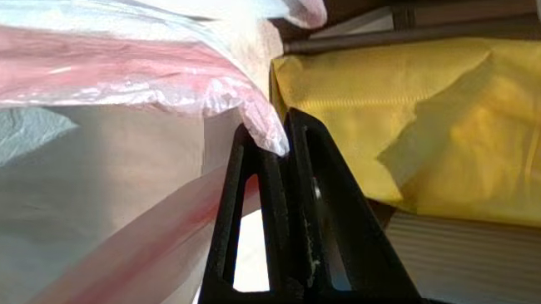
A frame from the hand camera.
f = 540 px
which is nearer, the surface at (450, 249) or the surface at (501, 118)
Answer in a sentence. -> Between the surface at (501, 118) and the surface at (450, 249), the nearer to the camera turns out to be the surface at (501, 118).
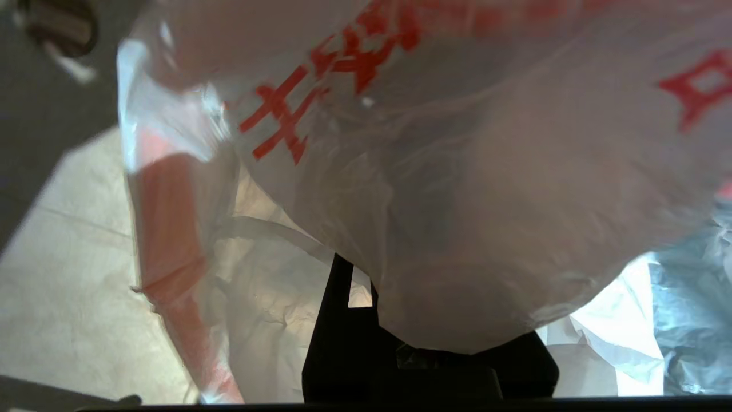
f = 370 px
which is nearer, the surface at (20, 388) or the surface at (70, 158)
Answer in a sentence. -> Between the surface at (70, 158) and the surface at (20, 388), the nearer to the camera turns out to be the surface at (70, 158).
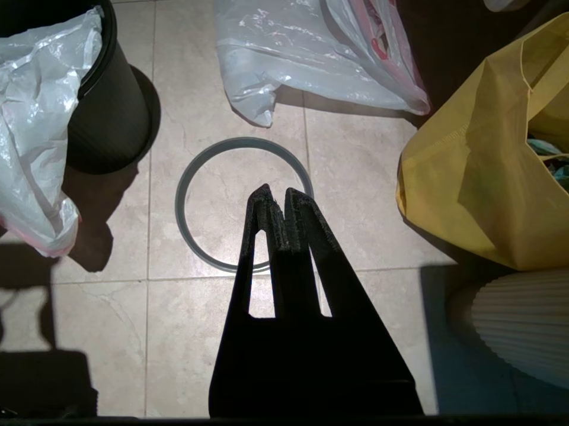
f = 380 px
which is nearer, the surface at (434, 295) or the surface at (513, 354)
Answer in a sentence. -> Between the surface at (513, 354) and the surface at (434, 295), the nearer to the camera turns out to be the surface at (513, 354).
